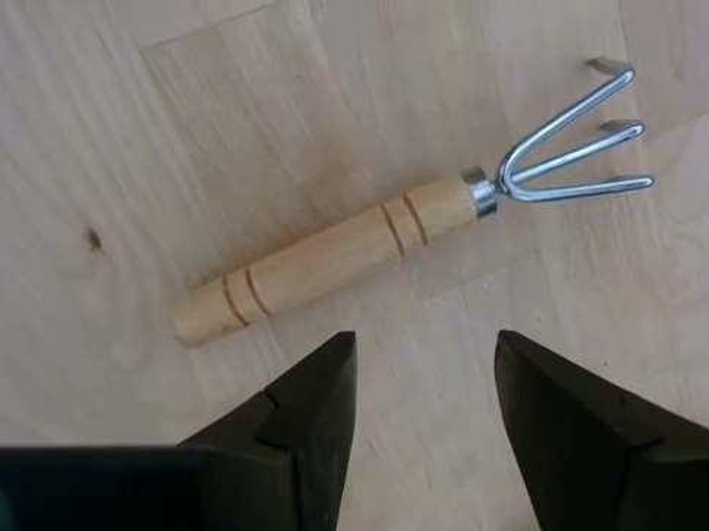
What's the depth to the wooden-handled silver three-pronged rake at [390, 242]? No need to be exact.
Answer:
131 mm.
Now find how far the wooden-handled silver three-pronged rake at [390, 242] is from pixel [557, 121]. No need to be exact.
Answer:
58 mm.
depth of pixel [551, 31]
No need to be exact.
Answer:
144 mm.
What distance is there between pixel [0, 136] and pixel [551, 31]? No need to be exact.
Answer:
160 mm.
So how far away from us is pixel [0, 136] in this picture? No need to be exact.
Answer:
129 mm.
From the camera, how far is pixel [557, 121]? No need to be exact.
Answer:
130 mm.
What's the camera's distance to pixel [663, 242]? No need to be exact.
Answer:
168 mm.
